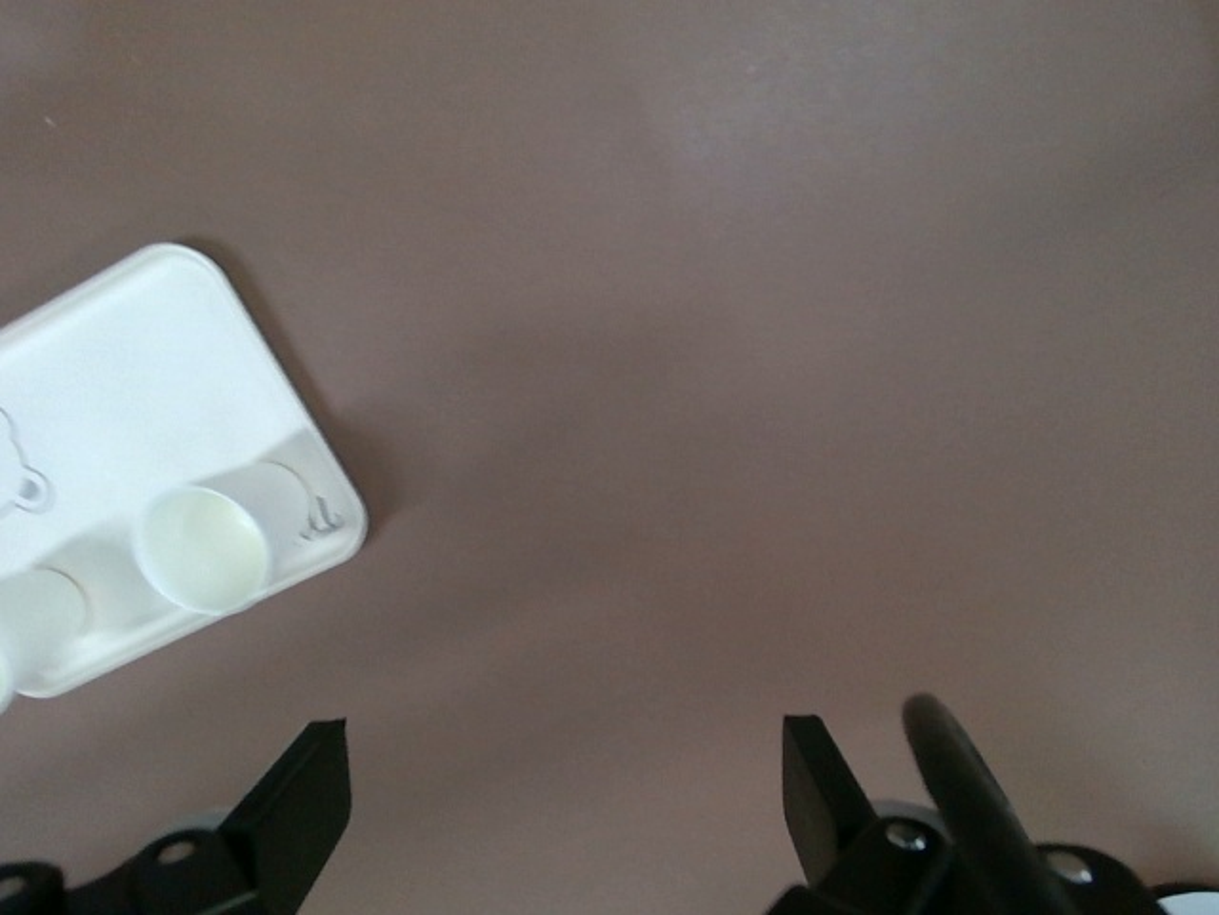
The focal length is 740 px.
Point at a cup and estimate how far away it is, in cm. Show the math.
Location: (214, 538)
Opposite edges: (142, 570), (307, 518)
Apparent size = √((307 - 142)² + (570 - 518)²) = 173 px
Actual size ≈ 10.1 cm
Distance from the camera = focal length · actual size / apparent size = 740 · 10.1 / 173 = 43.2 cm
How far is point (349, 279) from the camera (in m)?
0.445
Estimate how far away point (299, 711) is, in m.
0.540
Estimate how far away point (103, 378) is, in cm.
46.0
